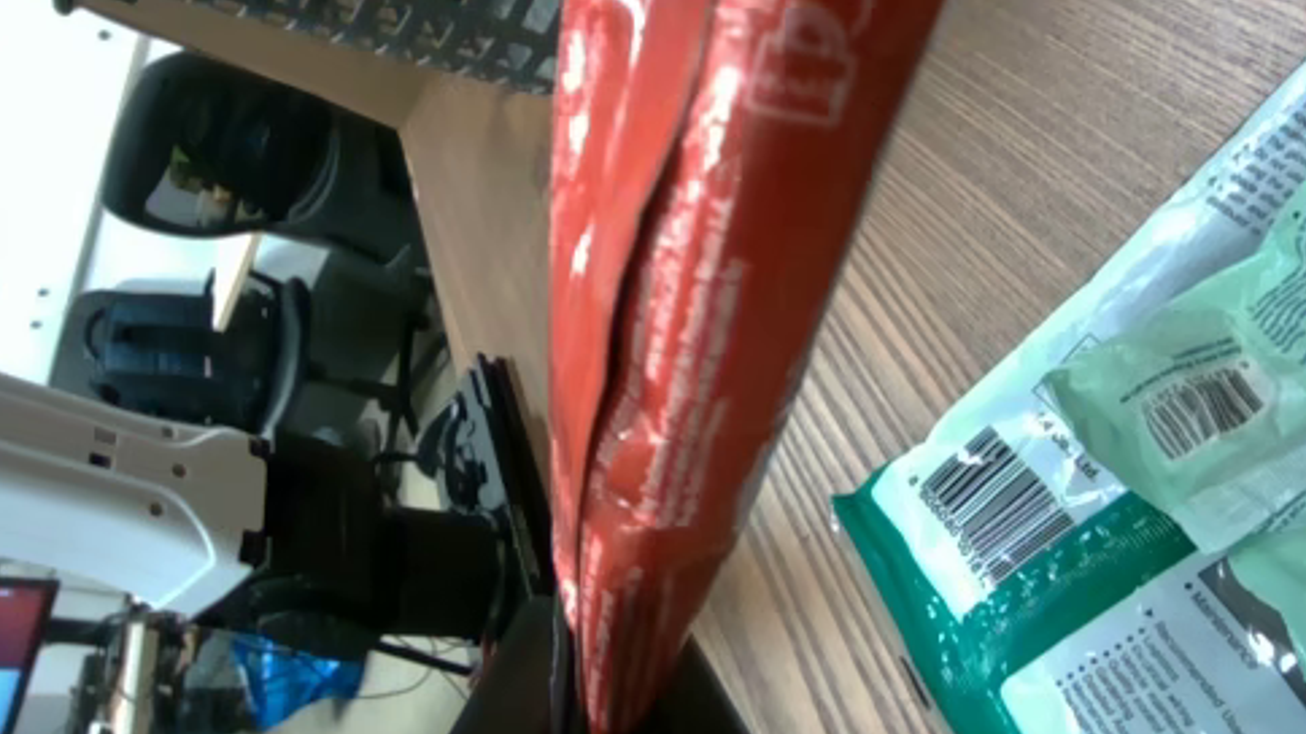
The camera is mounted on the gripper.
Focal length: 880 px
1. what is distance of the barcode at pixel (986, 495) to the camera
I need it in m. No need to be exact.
0.25m
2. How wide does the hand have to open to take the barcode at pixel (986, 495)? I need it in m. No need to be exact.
0.03m
